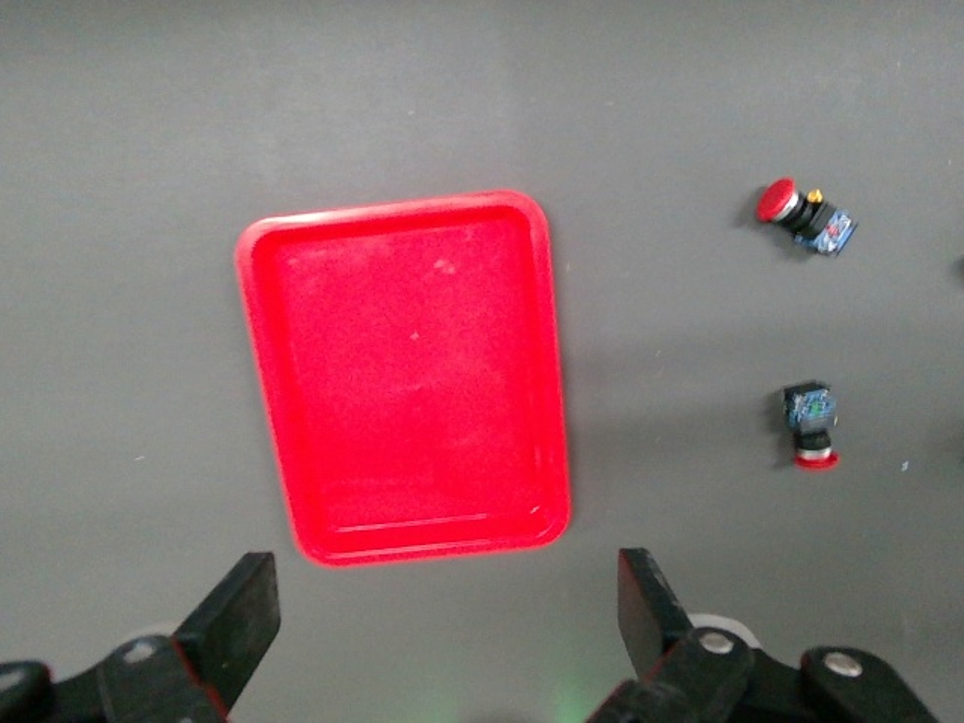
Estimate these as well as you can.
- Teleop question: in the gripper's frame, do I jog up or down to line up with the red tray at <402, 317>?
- up
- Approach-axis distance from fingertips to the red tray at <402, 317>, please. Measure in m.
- ~0.376m
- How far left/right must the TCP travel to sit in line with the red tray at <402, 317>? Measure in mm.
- left 67mm
